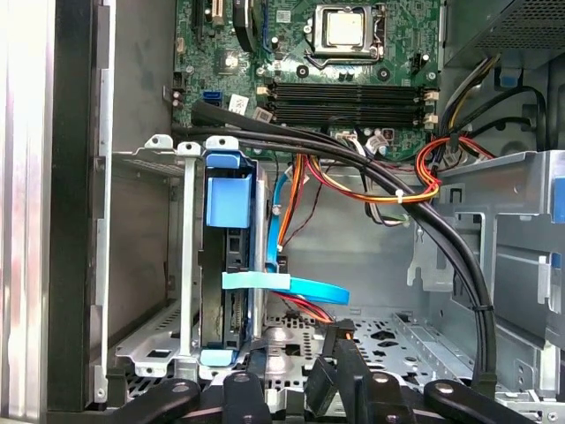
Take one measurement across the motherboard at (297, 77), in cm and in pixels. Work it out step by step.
True size ≈ 24.1 cm
Endpoints: (174, 75), (437, 80)
Size in the image = √((437 − 174)² + (80 − 75)²) = 263 px
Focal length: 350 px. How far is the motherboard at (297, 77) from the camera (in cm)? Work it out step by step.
Distance from the camera = focal length × true size / size in the image = 350 × 24.1 / 263 = 32.1 cm
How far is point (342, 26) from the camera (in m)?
0.317
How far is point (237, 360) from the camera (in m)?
0.186
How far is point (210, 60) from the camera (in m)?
0.325
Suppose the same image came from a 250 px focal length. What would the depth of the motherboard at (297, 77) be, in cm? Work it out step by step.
Distance from the camera = focal length × true size / size in the image = 250 × 24.1 / 263 = 22.9 cm
